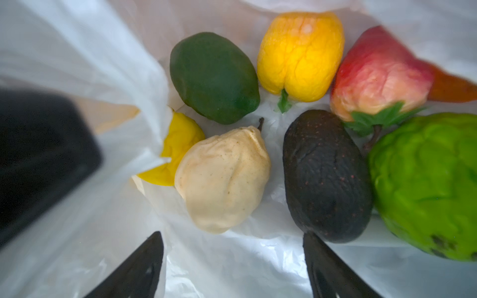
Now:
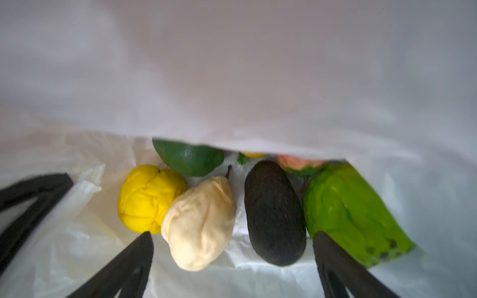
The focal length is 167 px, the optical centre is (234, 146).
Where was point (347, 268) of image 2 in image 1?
on the gripper
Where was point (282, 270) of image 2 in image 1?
hidden
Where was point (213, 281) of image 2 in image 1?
[231, 249]
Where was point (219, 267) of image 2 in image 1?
[240, 235]
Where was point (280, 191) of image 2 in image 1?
[344, 144]
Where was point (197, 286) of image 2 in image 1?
[213, 252]
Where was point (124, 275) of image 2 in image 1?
on the gripper
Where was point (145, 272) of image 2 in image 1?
on the gripper
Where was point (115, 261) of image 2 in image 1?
on the gripper
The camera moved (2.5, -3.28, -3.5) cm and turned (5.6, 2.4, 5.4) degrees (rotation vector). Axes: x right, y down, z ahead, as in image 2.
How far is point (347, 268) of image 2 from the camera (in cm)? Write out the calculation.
In image 1: it moves with the camera, so can't triangulate
Depth by eye ≈ 6.8 cm
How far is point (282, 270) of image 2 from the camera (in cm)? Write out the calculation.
In image 1: hidden, so can't triangulate
Depth by eye ≈ 17.7 cm
